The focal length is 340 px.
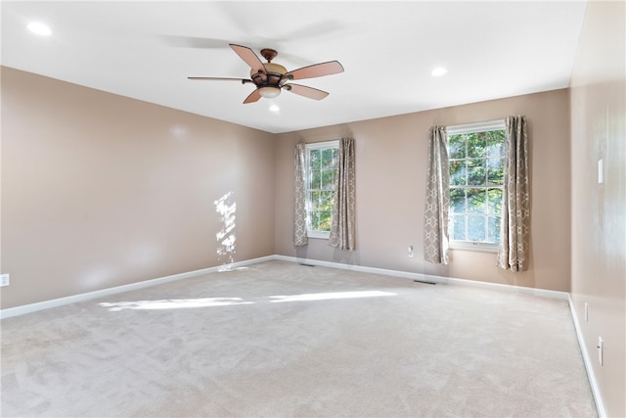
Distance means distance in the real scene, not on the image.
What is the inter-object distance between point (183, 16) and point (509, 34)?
2562 millimetres

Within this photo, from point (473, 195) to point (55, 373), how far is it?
489cm

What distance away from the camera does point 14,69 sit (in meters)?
3.46

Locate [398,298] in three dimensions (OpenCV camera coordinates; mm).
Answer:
(1037, 1078, 4082)

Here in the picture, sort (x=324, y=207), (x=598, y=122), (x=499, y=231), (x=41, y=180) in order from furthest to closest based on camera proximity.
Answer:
(x=324, y=207), (x=499, y=231), (x=41, y=180), (x=598, y=122)

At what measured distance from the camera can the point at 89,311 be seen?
11.7 ft

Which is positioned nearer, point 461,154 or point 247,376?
point 247,376

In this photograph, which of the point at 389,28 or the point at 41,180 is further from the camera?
the point at 41,180

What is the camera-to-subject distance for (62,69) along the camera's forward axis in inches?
138

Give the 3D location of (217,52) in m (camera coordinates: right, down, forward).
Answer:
(-0.87, -1.43, 3.08)

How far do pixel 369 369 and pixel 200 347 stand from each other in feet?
4.41

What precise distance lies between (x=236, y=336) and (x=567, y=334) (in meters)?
2.90

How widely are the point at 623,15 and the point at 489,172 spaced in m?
3.39

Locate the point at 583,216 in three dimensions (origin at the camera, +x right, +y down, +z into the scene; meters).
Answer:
(2.20, 0.06, 2.75)

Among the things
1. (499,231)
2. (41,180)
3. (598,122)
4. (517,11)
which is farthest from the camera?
(499,231)

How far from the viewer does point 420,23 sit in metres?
2.59

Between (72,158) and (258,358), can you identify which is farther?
(72,158)

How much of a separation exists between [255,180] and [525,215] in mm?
4363

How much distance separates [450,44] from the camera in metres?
2.91

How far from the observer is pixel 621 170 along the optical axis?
4.71 feet

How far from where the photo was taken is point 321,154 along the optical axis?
249 inches

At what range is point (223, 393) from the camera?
81.4 inches

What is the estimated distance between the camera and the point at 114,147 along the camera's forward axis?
4277 mm
